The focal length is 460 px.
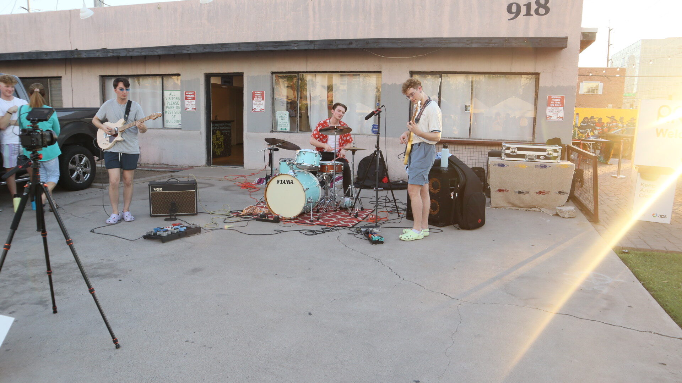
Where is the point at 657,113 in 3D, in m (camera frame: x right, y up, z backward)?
(4.60, 1.14, -6.72)

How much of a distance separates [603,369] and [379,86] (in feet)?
29.8

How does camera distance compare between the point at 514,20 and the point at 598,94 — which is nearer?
the point at 514,20

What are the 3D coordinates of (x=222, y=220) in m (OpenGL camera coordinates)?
(-1.72, -0.41, -6.70)

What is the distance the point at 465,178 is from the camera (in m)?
6.28

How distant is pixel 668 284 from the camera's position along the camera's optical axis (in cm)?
437

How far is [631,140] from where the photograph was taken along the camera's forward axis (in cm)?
1823

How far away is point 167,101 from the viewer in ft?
42.1

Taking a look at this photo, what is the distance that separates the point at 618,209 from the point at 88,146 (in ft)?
31.3

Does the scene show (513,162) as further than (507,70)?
No

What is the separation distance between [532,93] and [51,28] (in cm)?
1333

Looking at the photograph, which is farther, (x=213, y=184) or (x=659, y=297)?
(x=213, y=184)

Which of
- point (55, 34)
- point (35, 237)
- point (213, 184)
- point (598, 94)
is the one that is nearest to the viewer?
point (35, 237)

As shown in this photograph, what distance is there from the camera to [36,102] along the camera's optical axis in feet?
16.8

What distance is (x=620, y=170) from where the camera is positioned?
45.7ft

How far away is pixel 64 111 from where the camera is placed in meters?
8.45

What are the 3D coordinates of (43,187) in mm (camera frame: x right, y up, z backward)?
(-1924, 29, -2986)

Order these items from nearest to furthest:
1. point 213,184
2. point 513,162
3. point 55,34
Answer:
point 513,162 < point 213,184 < point 55,34

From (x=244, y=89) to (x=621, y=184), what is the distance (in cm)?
952

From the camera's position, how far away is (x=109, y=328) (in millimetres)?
2977

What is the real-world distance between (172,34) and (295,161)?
793 centimetres

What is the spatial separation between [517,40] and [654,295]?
22.6ft

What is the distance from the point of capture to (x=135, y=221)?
6461mm
